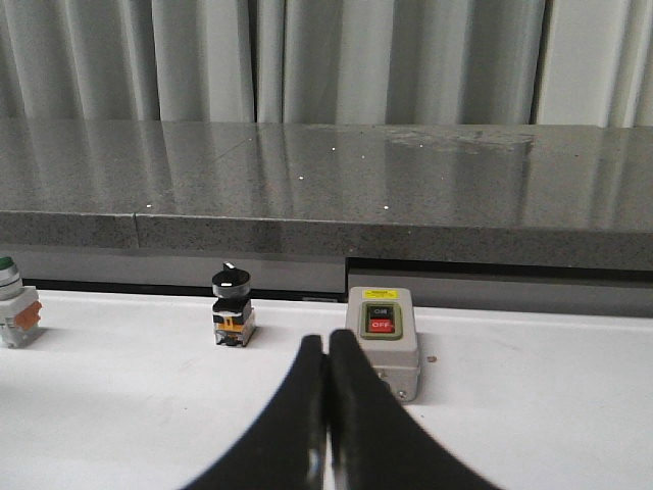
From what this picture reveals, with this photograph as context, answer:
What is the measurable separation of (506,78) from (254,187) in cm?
68.7

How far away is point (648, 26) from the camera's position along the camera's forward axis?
0.94m

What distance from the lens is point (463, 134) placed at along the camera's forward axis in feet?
3.19

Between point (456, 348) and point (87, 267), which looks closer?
point (456, 348)

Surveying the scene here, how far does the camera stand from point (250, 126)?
1072mm

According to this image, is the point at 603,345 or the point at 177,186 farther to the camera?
the point at 177,186

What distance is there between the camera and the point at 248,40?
1.06m

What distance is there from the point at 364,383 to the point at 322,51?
1075mm

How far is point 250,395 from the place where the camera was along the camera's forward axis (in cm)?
40.8

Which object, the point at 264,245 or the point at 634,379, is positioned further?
the point at 264,245

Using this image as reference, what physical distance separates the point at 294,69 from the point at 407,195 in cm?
58.0

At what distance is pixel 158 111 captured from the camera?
1162 millimetres

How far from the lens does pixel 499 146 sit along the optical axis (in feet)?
2.80

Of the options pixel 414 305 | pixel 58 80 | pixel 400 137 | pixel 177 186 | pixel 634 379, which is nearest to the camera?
pixel 634 379

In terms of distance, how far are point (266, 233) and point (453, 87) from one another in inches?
27.99

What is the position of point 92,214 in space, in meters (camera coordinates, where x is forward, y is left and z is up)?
(0.533, 0.243, 0.019)

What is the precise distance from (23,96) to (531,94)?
112.9 cm

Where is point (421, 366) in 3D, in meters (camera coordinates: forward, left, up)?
(0.440, -0.086, -0.117)

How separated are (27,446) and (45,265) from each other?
0.868 feet

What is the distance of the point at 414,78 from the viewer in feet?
3.61

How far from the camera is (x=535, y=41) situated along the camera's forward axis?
3.331 feet

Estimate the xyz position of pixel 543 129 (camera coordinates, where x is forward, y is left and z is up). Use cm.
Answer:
(101.5, -44.1, 20.8)

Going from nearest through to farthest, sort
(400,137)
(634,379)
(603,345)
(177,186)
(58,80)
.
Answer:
(634,379), (603,345), (177,186), (400,137), (58,80)
